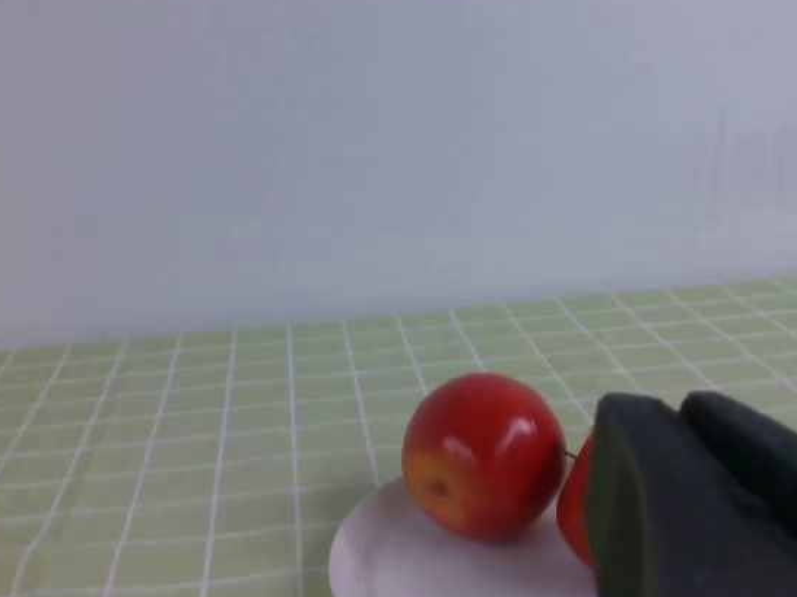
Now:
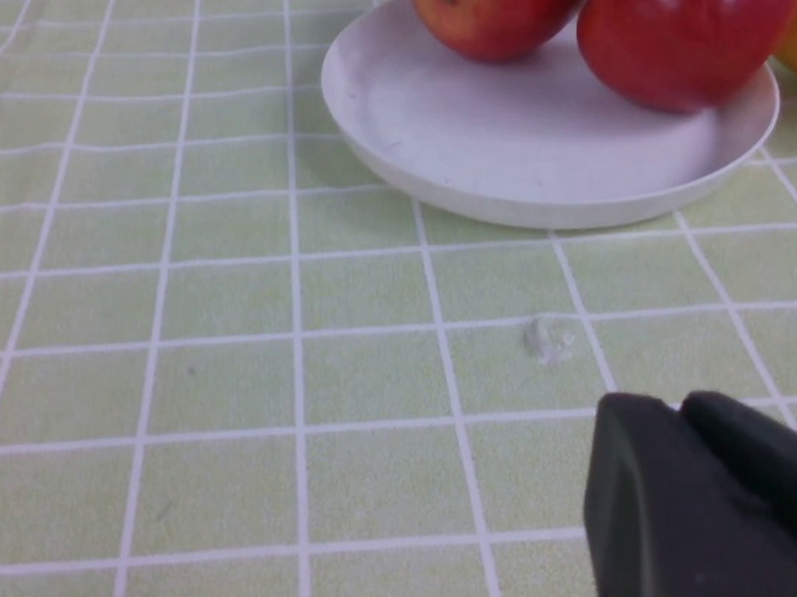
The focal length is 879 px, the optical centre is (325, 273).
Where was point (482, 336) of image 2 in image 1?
out of view
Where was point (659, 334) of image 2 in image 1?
out of view
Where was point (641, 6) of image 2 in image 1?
hidden
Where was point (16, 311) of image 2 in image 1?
out of view
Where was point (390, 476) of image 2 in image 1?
out of view
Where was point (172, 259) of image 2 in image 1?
out of view
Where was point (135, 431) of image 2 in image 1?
out of view
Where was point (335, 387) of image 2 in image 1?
out of view
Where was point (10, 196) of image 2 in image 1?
out of view
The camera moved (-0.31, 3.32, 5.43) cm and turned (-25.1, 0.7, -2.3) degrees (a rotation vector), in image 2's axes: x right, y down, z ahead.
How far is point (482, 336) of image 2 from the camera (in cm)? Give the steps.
In image 1: out of view, so can't triangulate
Depth ≈ 29.1 cm
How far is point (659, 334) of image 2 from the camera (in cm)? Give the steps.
In image 1: out of view, so can't triangulate
Depth ≈ 28.7 cm
